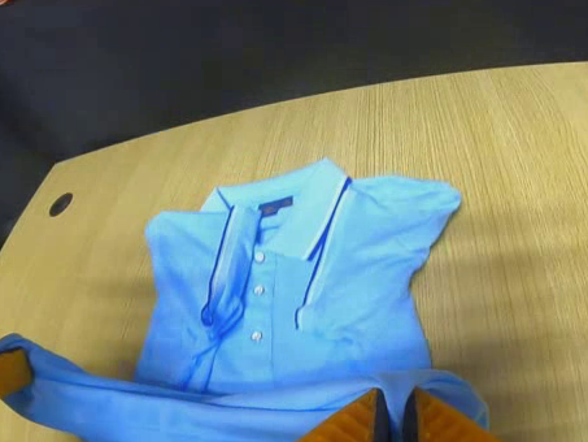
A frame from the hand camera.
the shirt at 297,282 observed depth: 34.2 cm.
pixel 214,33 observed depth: 47.2 cm.
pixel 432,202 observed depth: 34.0 cm.
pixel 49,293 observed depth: 47.2 cm.
